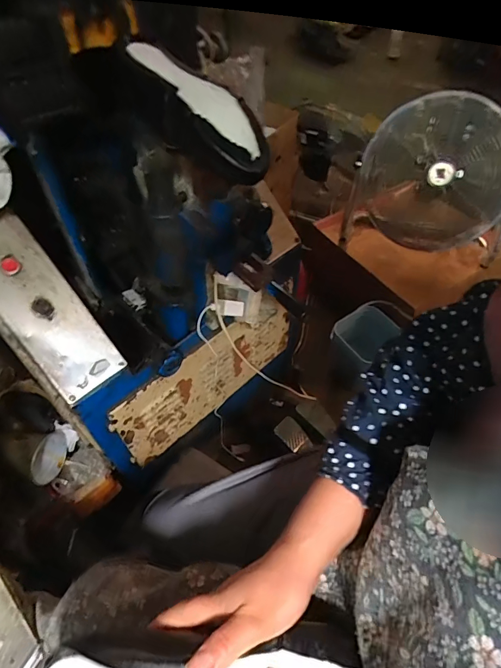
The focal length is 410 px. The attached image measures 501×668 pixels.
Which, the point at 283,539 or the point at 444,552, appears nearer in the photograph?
the point at 444,552

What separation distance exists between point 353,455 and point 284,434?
3.053 ft

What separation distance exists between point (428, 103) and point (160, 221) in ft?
4.01

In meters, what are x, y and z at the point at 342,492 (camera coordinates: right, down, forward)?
(0.082, 0.141, 0.364)

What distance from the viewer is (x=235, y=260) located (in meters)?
0.65

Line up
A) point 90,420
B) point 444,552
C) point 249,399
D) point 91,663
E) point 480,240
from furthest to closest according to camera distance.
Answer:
point 480,240
point 249,399
point 90,420
point 91,663
point 444,552

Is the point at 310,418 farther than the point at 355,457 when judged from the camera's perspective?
Yes

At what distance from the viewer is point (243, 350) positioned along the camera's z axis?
43.79 inches

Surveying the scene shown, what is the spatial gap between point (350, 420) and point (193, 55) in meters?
0.67

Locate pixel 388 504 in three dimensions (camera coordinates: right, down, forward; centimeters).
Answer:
(10.3, 12.7, 30.6)

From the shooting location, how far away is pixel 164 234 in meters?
0.80

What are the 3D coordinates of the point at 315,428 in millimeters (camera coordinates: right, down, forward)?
(215, 311, 1344)

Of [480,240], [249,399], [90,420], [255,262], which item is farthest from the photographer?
[480,240]

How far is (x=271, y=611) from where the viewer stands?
1.063 ft

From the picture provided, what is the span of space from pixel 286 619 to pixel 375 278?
146.7cm

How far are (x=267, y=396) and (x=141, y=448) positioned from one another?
0.49 metres

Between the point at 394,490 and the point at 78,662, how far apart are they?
0.27 meters

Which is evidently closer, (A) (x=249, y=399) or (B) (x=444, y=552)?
(B) (x=444, y=552)

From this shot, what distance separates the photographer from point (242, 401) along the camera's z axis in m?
1.34

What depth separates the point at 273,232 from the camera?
42.33 inches

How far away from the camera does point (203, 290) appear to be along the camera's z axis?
89.0 cm

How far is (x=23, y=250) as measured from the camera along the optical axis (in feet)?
2.49

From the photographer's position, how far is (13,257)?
74.7 centimetres
